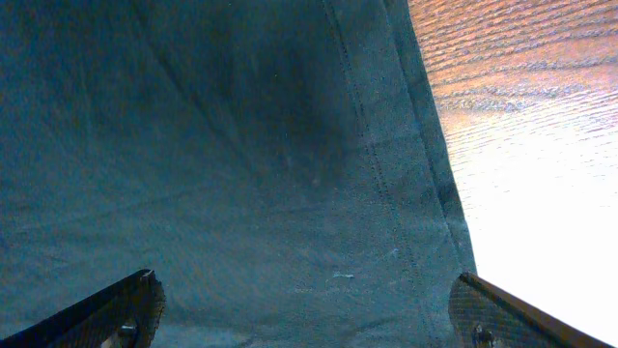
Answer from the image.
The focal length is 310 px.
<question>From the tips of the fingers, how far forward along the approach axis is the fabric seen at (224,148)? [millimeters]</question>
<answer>75</answer>
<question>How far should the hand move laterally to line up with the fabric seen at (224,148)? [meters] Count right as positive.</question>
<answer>-0.041</answer>
